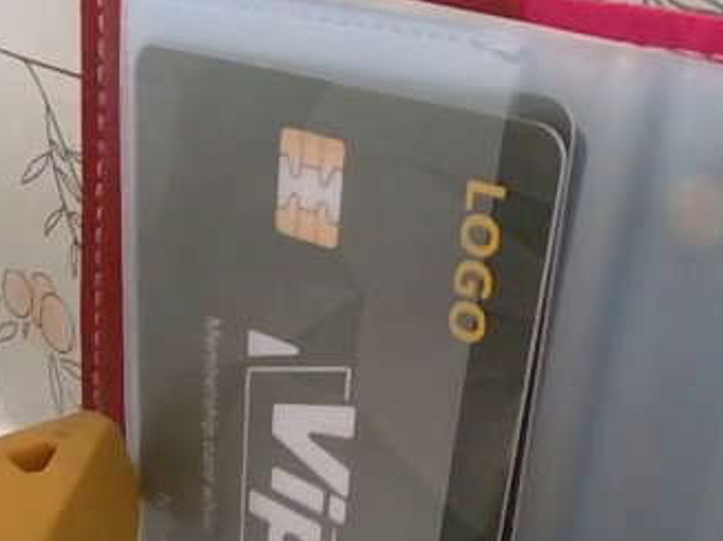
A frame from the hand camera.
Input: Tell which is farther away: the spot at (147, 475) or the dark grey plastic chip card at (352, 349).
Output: the spot at (147, 475)
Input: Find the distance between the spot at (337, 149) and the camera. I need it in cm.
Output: 9.0cm
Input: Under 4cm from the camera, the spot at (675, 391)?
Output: nope
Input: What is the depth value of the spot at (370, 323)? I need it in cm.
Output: 9.1cm
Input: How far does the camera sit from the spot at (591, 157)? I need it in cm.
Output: 7.5cm
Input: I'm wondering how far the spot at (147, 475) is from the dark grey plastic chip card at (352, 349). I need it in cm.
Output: 4.1cm
